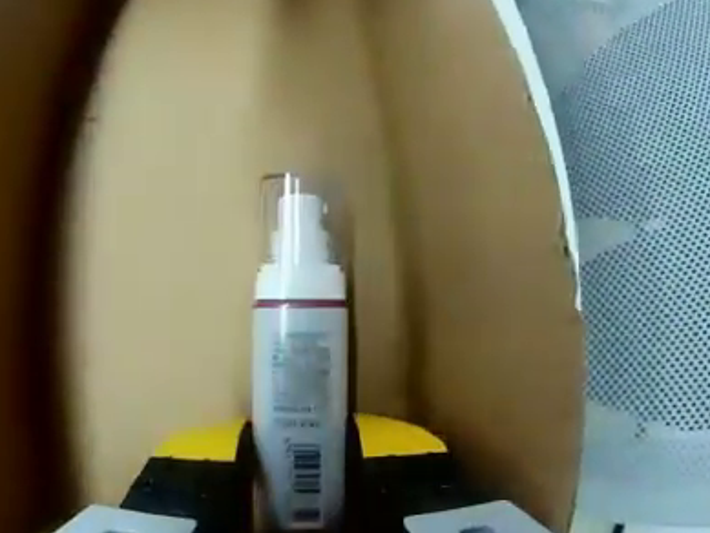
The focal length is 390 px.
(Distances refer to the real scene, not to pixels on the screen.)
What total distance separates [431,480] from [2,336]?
14.1cm

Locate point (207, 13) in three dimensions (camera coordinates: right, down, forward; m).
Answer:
(-0.068, -0.122, 0.147)

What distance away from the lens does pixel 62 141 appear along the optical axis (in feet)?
0.389

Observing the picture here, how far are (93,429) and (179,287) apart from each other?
65mm

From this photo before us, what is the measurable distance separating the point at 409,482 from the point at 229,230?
10.2cm

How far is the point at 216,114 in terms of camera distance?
139 millimetres

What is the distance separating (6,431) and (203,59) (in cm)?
17.3

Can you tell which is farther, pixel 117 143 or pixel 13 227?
pixel 117 143

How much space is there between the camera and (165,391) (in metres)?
0.117

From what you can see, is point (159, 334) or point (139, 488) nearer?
point (139, 488)

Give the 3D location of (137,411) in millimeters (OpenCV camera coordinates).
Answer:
(-74, 52, 113)

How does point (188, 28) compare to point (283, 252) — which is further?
point (188, 28)

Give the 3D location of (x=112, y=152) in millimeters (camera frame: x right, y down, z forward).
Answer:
(-93, -44, 123)

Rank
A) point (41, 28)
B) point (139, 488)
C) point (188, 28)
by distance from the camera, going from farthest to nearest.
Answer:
point (188, 28) → point (41, 28) → point (139, 488)

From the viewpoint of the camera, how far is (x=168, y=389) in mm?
117

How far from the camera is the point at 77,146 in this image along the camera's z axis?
120 mm

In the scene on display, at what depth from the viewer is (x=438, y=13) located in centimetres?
9.4

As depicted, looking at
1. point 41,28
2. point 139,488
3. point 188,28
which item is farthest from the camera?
point 188,28

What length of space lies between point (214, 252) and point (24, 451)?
11.1cm

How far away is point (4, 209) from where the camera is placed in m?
0.092

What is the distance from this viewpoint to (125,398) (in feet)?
0.366

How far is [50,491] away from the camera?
93 millimetres

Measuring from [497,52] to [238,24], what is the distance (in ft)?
0.439
